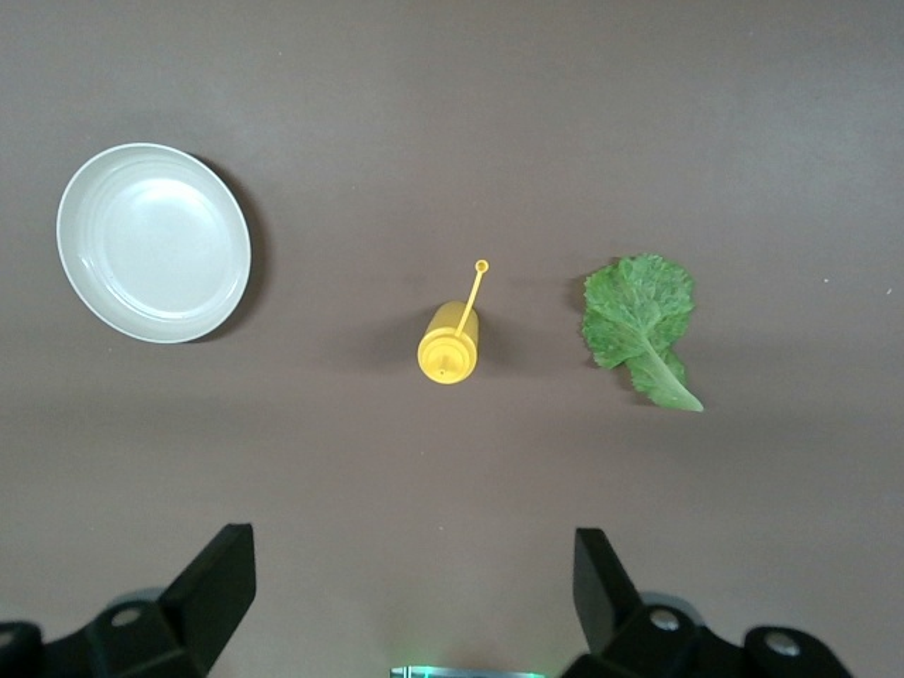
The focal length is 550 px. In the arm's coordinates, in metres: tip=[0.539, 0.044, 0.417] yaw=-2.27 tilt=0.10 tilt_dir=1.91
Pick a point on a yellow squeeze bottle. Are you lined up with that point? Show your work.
Yellow squeeze bottle: pixel (447, 352)
Going straight down, the gripper lands at: (455, 348)
Gap right in the image ≈ -0.007 m
Gap up in the image ≈ -0.003 m
Image right, in the arm's axes = (cos(yaw), sin(yaw)) = (cos(-2.27), sin(-2.27)) = (-0.644, -0.765)
Image up, in the arm's axes = (-sin(yaw), cos(yaw)) = (0.765, -0.644)
Move = gap right · image right + gap up · image up = -0.007 · (-0.644, -0.765) + (-0.003) · (0.765, -0.644) = (0.002, 0.007) m
Target = tip + move = (0.539, 0.044) + (0.002, 0.007) = (0.541, 0.051) m
Length of the move = √(0.002² + 0.007²) = 0.007 m
Lined up (within 0.02 m)? 0.007 < 0.02, so yes
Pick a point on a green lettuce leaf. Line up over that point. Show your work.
Green lettuce leaf: pixel (639, 300)
Going straight down, the gripper lands at: (455, 348)
Gap right in the image ≈ 0.177 m
Gap up in the image ≈ 0.019 m
Image right, in the arm's axes = (cos(yaw), sin(yaw)) = (cos(-2.27), sin(-2.27)) = (-0.644, -0.765)
Image up, in the arm's axes = (-sin(yaw), cos(yaw)) = (0.765, -0.644)
Move = gap right · image right + gap up · image up = 0.177 · (-0.644, -0.765) + 0.019 · (0.765, -0.644) = (-0.099, -0.148) m
Target = tip + move = (0.539, 0.044) + (-0.099, -0.148) = (0.440, -0.104) m
Length of the move = √((-0.099)² + (-0.148)²) = 0.178 m
Lined up before the move (within 0.02 m)? 0.178 ≥ 0.02, so no
